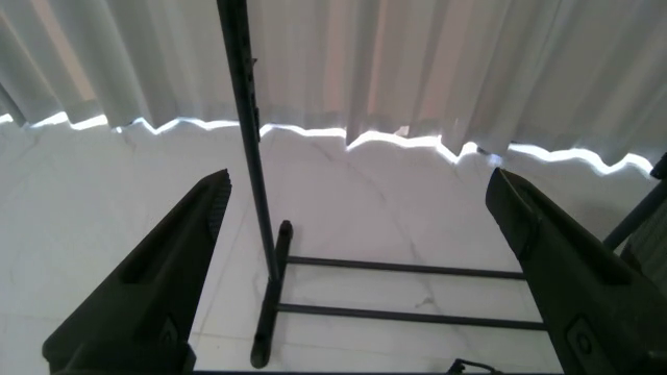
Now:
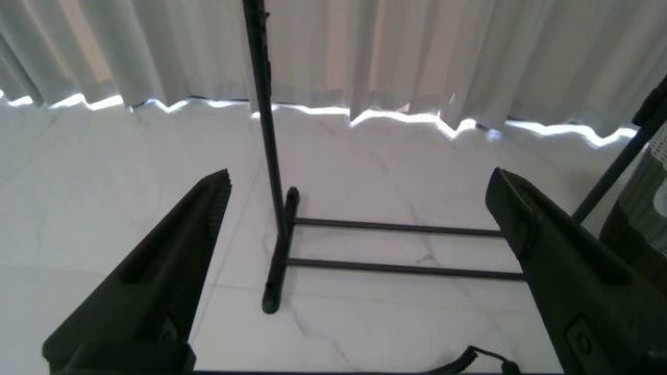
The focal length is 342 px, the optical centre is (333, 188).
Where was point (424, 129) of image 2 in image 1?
[424, 154]
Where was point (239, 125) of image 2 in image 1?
[230, 148]
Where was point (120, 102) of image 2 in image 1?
[105, 122]
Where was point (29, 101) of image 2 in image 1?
[10, 119]
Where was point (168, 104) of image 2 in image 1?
[155, 125]
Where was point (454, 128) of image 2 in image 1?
[456, 153]
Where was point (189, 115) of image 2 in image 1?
[178, 136]
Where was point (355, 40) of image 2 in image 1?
[353, 62]
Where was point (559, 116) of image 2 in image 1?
[564, 141]
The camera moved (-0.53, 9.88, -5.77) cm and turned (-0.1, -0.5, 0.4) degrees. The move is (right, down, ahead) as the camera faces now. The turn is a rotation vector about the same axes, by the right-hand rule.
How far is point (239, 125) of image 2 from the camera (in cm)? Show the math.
Same point in image 1: (230, 148)
Lens distortion: small
Corrected for the turn = (230, 148) rotated by (0.1, 0.5, -0.4) degrees = (233, 148)
Disparity in y = 148 - 125 = 23 px
Pixels from centre = 148 - 188 = -40 px
Depth = (focal length * move down - pixels from centre * move ahead) / disparity = (342 * 9.88 - (-40) * (-5.77)) / 23 = (3378.96 - 230.8) / 23 = 3148.16 / 23 = 136.9 cm
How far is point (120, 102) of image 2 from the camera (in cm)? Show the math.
Same point in image 1: (105, 122)
Lens distortion: small
Corrected for the turn = (105, 122) rotated by (0.1, 0.5, -0.4) degrees = (109, 123)
Disparity in y = 123 - 102 = 21 px
Pixels from centre = 123 - 188 = -65 px
Depth = (focal length * move down - pixels from centre * move ahead) / disparity = (342 * 9.88 - (-65) * (-5.77)) / 21 = (3378.96 - 375.05) / 21 = 3003.91 / 21 = 143.0 cm
